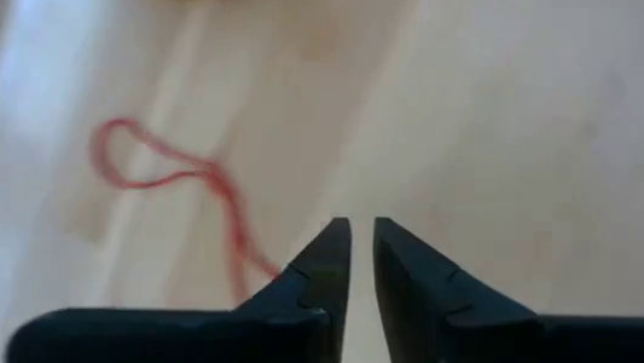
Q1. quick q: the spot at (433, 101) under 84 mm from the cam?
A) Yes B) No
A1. B)

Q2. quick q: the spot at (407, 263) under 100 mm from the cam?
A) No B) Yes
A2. B)

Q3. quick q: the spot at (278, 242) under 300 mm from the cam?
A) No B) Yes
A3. B)

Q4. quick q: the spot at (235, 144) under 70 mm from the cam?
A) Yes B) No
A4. B)

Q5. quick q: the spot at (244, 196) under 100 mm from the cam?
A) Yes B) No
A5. B)

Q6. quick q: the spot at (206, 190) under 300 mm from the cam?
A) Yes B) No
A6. A)

